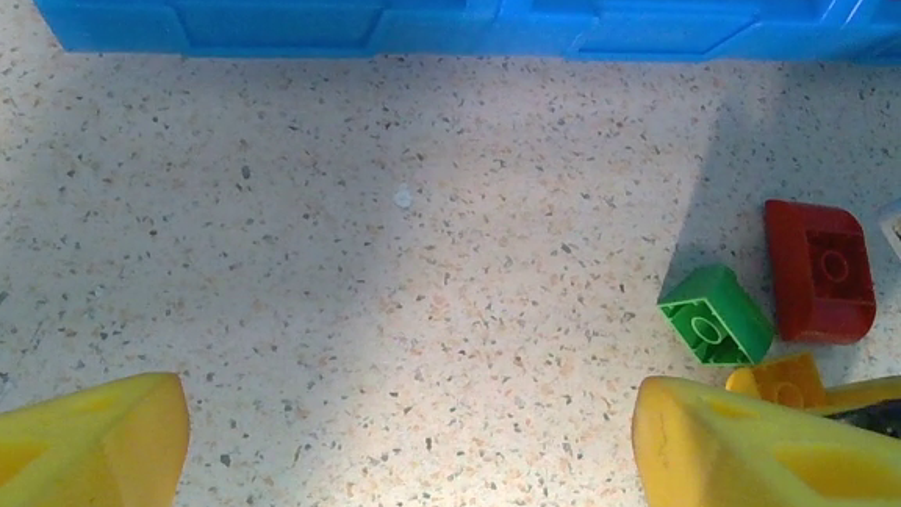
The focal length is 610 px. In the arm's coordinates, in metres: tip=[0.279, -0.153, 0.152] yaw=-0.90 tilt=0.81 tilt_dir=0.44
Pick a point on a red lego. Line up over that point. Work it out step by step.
Red lego: at (823, 280)
Where the gripper would land: (322, 394)
Gap right in the picture ≈ 0.208 m
Gap up in the picture ≈ 0.045 m
Picture right, in the arm's axes = (cos(yaw), sin(yaw)) = (cos(-0.90), sin(-0.90)) = (0.622, -0.783)
Picture up, in the arm's axes = (-sin(yaw), cos(yaw)) = (0.783, 0.622)
Move = gap right × picture right + gap up × picture up = 0.208 × (0.622, -0.783) + 0.045 × (0.783, 0.622) = (0.165, -0.135) m
Target = tip + move = (0.279, -0.153) + (0.165, -0.135) = (0.444, -0.288) m
Distance to move = √(0.165² + (-0.135)²) = 0.213 m
Lined up before the move (within 0.02 m)? 0.213 ≥ 0.02, so no
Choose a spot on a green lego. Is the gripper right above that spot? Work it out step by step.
Green lego: at (718, 320)
Where the gripper would land: (322, 394)
Gap right in the picture ≈ 0.152 m
Gap up in the picture ≈ 0.027 m
Picture right, in the arm's axes = (cos(yaw), sin(yaw)) = (cos(-0.90), sin(-0.90)) = (0.622, -0.783)
Picture up, in the arm's axes = (-sin(yaw), cos(yaw)) = (0.783, 0.622)
Move = gap right × picture right + gap up × picture up = 0.152 × (0.622, -0.783) + 0.027 × (0.783, 0.622) = (0.116, -0.102) m
Target = tip + move = (0.279, -0.153) + (0.116, -0.102) = (0.395, -0.255) m
Distance to move = √(0.116² + (-0.102)²) = 0.154 m
Lined up (within 0.02 m)? 0.154 ≥ 0.02, so no
